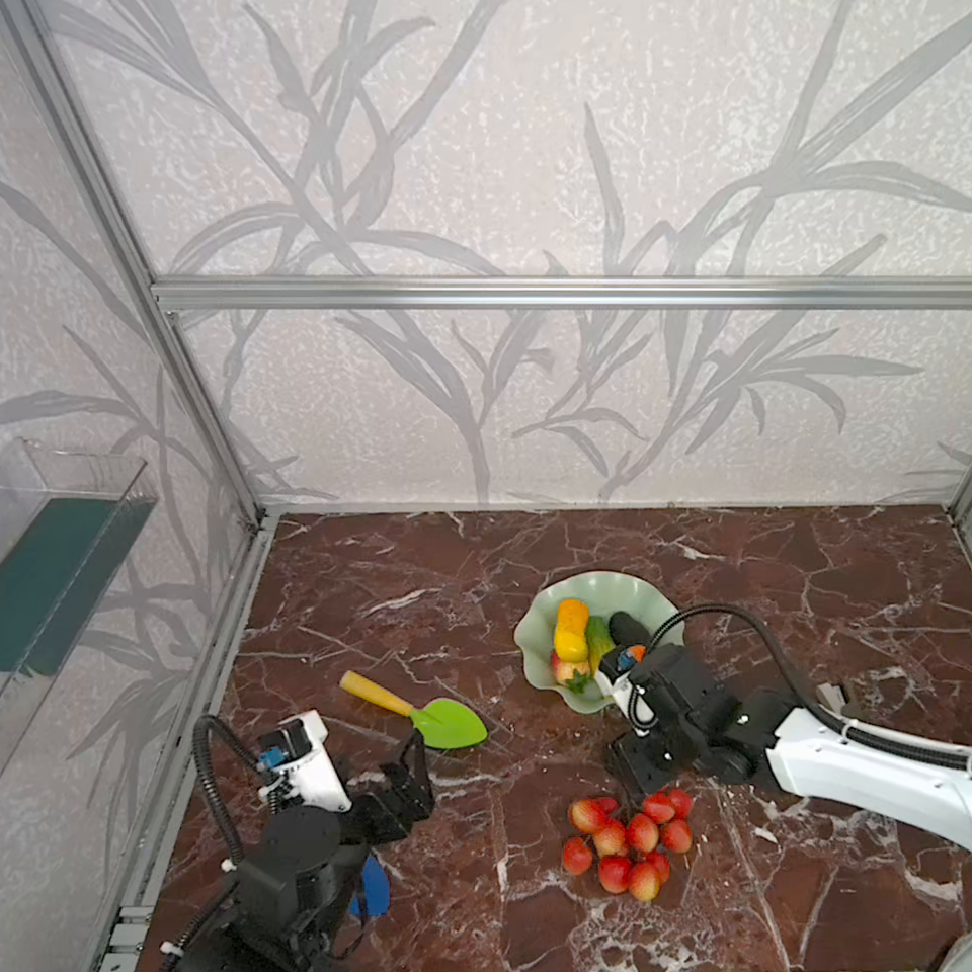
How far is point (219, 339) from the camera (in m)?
1.027
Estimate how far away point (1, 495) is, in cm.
73.8
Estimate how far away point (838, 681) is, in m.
1.020
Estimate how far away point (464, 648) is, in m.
1.069
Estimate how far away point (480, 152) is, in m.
0.858
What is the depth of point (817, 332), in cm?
104.5
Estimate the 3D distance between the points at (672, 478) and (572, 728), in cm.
47.5
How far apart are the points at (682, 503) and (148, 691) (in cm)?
84.9
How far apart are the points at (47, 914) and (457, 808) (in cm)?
44.6
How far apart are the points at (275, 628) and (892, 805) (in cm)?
87.1
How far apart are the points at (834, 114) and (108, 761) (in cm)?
113.6
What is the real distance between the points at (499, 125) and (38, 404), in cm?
58.6
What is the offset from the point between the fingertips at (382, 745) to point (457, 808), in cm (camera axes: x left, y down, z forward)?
-5.0, 11.4, 16.1
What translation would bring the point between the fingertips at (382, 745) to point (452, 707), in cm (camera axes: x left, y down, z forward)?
-3.0, 0.5, 24.5
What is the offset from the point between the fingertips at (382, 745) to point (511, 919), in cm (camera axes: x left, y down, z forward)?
-12.4, 21.3, 8.0
